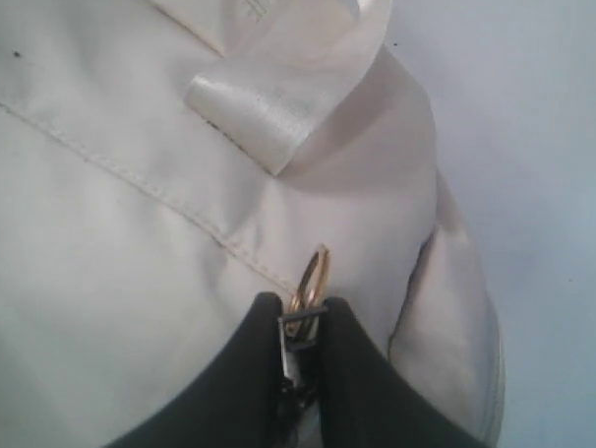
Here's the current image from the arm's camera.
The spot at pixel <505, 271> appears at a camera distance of 32.0 cm.
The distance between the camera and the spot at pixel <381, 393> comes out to 7.8 cm.
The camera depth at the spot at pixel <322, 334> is 10.5 cm.
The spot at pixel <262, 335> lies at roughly 9.5 cm from the camera.
